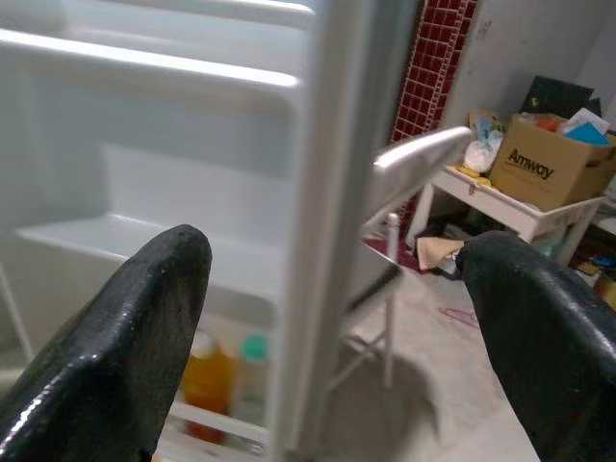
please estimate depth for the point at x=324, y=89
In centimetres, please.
Approximately 28.4 centimetres.
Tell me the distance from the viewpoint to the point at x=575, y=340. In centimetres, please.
I'd estimate 6.1 centimetres.
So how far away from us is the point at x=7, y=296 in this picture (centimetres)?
47.4 centimetres from the camera.
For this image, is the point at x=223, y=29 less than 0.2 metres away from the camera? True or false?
false
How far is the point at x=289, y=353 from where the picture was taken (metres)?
That's 0.413 metres.
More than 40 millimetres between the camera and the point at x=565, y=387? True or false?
true
